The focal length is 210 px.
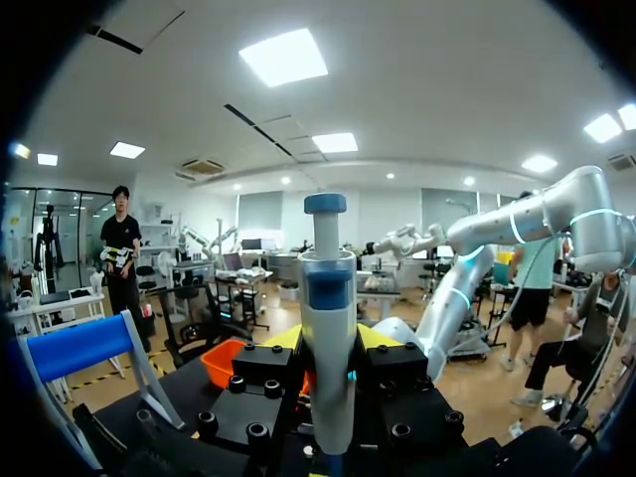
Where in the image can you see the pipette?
[328, 318]

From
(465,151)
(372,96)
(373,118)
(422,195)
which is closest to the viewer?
(372,96)

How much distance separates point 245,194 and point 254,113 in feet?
12.952

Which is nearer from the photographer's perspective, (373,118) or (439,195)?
(373,118)

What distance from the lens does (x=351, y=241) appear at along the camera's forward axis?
16.705ft

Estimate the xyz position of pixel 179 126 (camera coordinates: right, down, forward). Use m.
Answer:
(-1.950, -1.604, 1.899)

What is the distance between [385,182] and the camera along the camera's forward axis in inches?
182.01

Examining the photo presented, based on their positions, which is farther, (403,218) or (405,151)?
(403,218)

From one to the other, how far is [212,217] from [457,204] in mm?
5666

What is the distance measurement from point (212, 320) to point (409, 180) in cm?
451.2

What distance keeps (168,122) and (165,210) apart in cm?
275.0

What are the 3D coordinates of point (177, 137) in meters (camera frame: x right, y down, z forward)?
(-2.175, -1.608, 2.146)

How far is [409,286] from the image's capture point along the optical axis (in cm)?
457.4

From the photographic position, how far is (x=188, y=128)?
201.2 centimetres

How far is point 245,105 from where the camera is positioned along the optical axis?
71.72 inches

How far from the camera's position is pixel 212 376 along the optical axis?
0.437 metres

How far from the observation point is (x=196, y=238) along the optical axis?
243.6cm

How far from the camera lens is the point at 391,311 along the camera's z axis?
3205 mm
